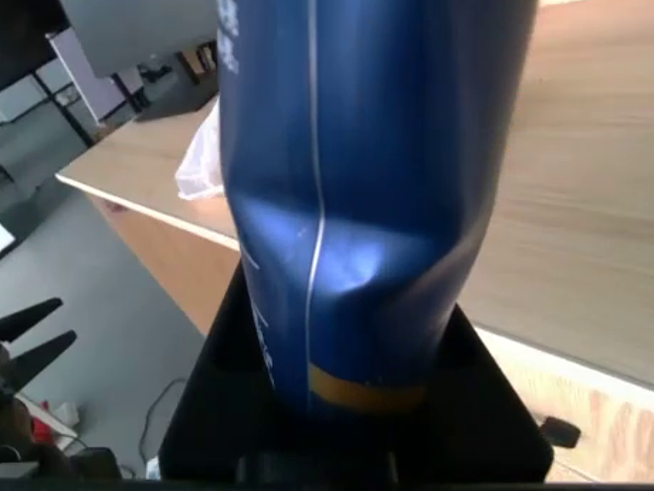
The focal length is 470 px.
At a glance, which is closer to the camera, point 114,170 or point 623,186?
point 623,186

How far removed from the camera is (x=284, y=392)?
0.232ft

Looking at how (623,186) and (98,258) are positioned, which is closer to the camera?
(623,186)

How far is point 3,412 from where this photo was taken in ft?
1.421

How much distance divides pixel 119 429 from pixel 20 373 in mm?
1389

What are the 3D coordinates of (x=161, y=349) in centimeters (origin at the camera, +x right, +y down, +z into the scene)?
(-70.1, 44.2, 191.5)

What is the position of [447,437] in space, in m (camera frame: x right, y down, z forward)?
(0.018, 0.029, 0.070)

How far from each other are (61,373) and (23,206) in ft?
8.740

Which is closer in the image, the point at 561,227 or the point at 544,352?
the point at 544,352

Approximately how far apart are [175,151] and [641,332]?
2.450 ft

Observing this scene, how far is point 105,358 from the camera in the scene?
199.6cm

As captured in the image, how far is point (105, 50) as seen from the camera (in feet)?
3.608

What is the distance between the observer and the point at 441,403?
7.6cm

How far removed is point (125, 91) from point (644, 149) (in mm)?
1470

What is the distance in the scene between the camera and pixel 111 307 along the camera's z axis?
7.567 ft

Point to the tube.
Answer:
(368,178)

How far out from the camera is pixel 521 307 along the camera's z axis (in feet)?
1.050

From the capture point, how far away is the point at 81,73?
1.353 meters
